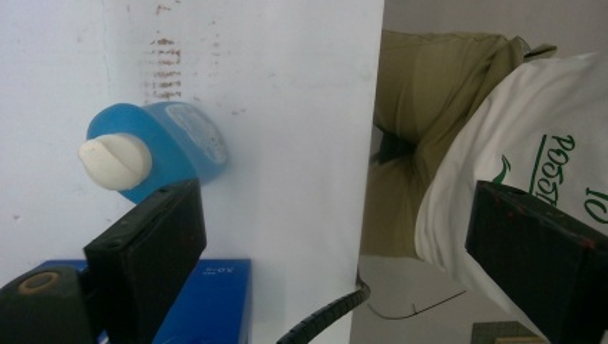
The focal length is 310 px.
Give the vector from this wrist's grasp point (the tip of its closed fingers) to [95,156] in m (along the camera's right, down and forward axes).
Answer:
(-0.122, -0.016, 0.052)

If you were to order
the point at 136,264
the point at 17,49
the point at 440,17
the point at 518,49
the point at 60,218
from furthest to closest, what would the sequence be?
1. the point at 440,17
2. the point at 518,49
3. the point at 60,218
4. the point at 17,49
5. the point at 136,264

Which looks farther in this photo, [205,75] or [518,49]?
[518,49]

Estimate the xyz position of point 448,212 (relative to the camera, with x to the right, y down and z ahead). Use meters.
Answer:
(0.223, 0.062, 0.482)

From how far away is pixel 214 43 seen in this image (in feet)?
1.14

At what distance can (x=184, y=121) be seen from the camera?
257mm

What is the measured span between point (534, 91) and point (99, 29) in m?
0.54

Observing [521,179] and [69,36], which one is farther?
[521,179]

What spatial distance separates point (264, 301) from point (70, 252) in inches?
9.65

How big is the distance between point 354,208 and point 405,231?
0.17m

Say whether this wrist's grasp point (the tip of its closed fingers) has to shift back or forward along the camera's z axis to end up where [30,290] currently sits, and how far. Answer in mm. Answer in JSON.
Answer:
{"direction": "back", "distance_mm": 59}

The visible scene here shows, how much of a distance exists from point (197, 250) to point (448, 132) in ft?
1.60

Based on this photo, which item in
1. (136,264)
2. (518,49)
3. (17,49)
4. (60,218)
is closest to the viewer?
(136,264)

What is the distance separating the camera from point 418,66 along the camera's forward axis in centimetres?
48.7

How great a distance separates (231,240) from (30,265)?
0.24 m

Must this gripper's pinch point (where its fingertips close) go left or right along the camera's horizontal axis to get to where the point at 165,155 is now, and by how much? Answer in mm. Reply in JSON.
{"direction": "left", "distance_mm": 99}

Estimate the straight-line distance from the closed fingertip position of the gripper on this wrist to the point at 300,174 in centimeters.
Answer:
27.2

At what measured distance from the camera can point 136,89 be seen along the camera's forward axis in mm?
347

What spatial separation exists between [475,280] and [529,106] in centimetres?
25.4

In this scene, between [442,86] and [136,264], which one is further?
[442,86]

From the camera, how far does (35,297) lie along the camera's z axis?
53 mm

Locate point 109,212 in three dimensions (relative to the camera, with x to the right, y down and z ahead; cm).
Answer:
(-23.3, 4.8, 37.0)

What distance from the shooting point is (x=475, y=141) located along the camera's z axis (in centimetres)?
44.0

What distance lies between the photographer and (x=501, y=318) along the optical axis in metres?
1.26

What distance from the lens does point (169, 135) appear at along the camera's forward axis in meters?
0.21

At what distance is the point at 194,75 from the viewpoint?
0.35 metres

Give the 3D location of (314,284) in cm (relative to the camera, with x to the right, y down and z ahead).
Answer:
(1.4, 14.9, 41.6)
